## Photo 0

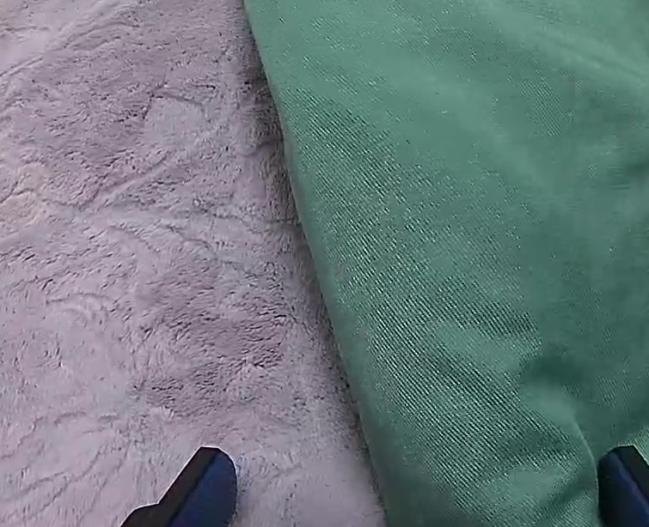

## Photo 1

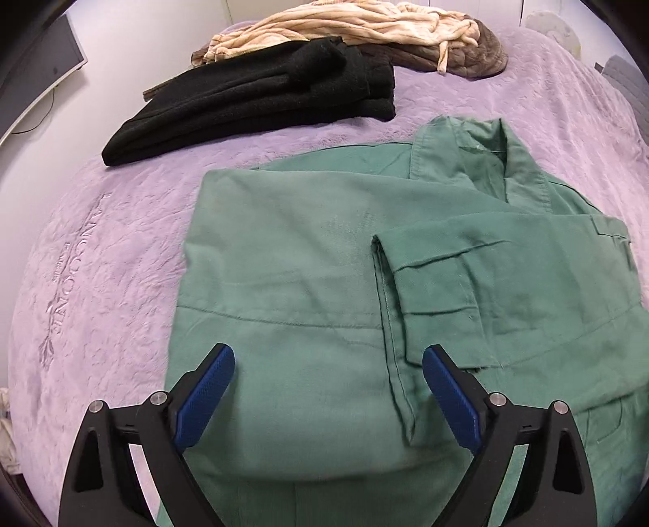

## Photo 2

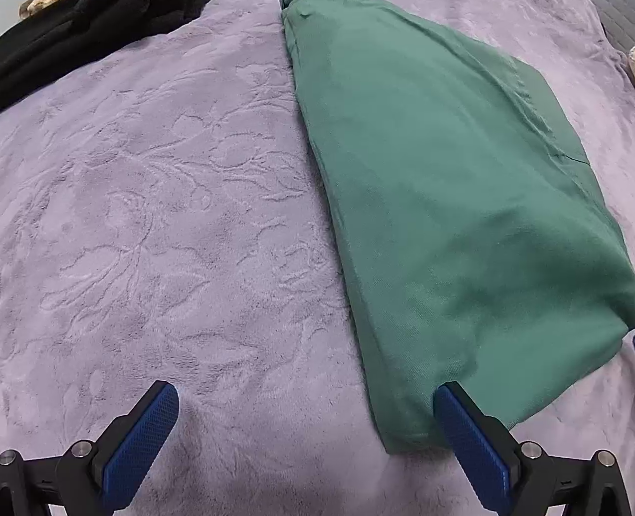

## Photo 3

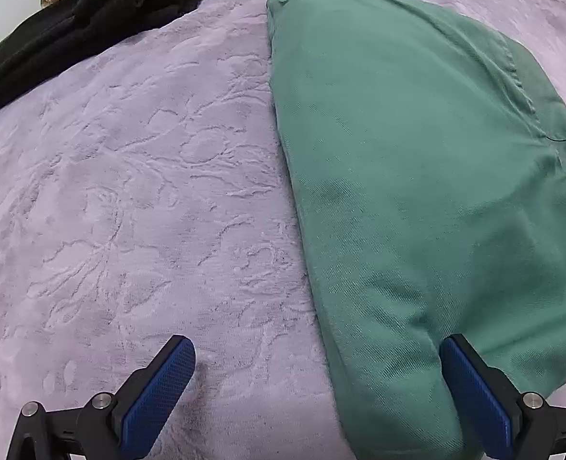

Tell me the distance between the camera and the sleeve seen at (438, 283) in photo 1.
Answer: Around 5.7 inches.
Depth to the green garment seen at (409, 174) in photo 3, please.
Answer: Estimated at 4.7 inches.
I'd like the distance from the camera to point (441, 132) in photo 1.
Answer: Depth: 7.5 inches.
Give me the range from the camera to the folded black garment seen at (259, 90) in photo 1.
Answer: I'd say 8.6 inches.
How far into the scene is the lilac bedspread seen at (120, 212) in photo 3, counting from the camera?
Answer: Approximately 6.2 inches.
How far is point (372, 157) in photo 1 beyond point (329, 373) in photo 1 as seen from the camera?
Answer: 2.5 inches, approximately.
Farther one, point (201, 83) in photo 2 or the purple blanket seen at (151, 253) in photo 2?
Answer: Point (201, 83) in photo 2 is further.
